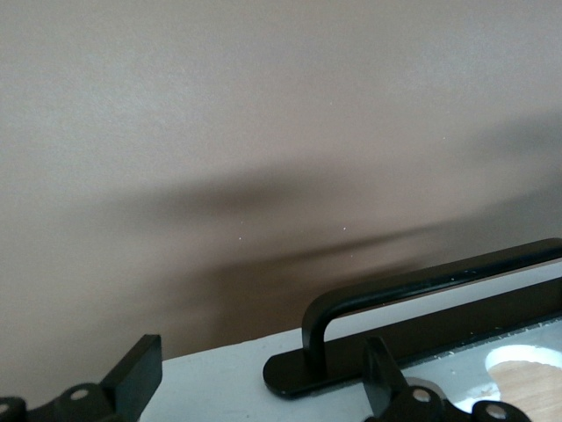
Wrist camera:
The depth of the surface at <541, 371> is 0.184 meters.
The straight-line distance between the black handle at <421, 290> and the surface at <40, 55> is 0.282 meters.
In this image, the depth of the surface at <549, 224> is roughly 0.388 meters.
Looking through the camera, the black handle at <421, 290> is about 0.162 meters away.
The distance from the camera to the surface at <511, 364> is 0.184 meters.
